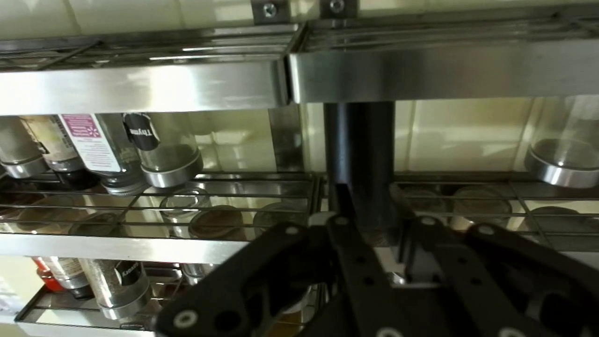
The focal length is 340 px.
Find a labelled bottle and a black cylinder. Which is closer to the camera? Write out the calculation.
Labelled bottle: pixel (96, 132), depth ≈ 23.9 cm
Black cylinder: pixel (358, 122), depth ≈ 17.9 cm
Comparison: 17.9 < 23.9
Closer to the camera: black cylinder
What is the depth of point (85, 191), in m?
0.309
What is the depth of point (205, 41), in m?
0.239
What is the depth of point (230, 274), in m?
0.096
